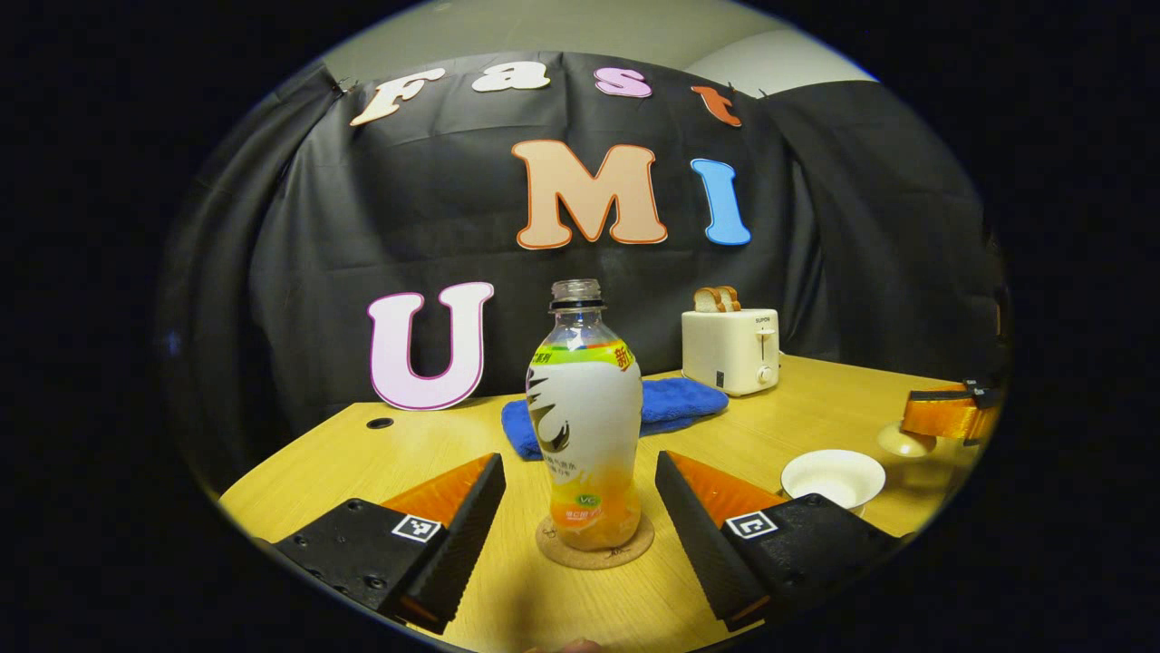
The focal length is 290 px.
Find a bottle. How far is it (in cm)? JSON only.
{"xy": [585, 393], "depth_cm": 12.9}
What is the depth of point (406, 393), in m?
0.519
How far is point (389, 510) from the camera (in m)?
0.065
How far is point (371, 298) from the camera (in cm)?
56.1
